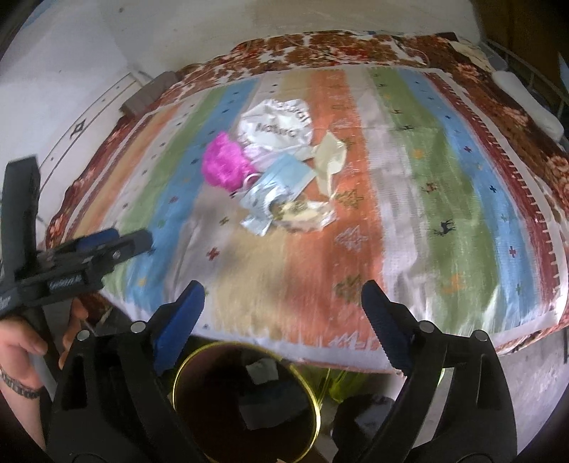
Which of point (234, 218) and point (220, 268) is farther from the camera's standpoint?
point (234, 218)

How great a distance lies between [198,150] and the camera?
1.639 ft

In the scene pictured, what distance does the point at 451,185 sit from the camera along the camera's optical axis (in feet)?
0.923

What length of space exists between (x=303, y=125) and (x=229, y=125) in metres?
0.253

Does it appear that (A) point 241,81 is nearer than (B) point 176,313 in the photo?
No

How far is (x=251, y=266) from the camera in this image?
289 millimetres

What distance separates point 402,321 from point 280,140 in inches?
14.15

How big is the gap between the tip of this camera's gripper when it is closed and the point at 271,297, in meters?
0.143

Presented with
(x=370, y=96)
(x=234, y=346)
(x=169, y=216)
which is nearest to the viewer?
(x=234, y=346)

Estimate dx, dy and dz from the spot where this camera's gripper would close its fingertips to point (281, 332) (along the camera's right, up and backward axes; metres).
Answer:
(-0.003, -0.096, -0.120)

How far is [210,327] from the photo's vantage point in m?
0.278

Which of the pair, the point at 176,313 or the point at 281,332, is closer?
the point at 176,313

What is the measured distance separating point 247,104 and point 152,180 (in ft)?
1.135

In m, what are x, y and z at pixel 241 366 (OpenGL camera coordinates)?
(-0.097, -0.335, -0.436)

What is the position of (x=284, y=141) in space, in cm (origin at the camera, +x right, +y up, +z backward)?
(0.4, 15.0, -37.2)

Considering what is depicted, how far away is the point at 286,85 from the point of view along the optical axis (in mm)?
595

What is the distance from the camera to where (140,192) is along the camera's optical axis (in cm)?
47.5

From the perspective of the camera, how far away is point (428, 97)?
17.13 inches

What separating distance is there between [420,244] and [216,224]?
31.0 centimetres

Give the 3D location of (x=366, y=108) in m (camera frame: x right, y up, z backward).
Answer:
(0.202, 0.278, -0.442)

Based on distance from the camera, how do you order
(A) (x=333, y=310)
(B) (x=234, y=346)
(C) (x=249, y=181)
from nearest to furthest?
(A) (x=333, y=310) → (B) (x=234, y=346) → (C) (x=249, y=181)

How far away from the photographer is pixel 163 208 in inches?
16.19

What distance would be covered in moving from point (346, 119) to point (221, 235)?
1.170ft

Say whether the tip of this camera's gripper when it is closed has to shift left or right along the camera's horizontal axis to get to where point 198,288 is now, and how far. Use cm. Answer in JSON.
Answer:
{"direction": "left", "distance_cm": 4.7}

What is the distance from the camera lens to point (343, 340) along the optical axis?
228 mm

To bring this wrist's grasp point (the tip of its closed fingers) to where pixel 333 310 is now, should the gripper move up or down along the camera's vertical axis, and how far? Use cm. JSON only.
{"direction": "down", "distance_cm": 6.3}

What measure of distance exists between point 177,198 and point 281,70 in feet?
2.146
